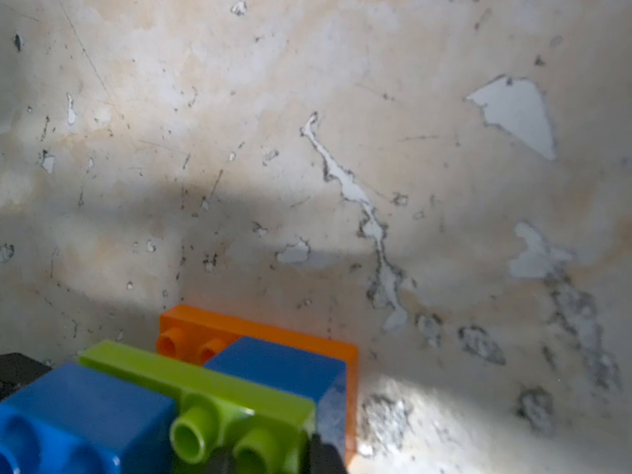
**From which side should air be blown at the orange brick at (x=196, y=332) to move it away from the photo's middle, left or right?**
right

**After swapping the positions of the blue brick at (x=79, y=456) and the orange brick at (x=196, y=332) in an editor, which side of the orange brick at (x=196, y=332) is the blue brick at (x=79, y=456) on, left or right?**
right

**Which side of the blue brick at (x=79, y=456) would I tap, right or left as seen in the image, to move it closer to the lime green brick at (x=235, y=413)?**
left

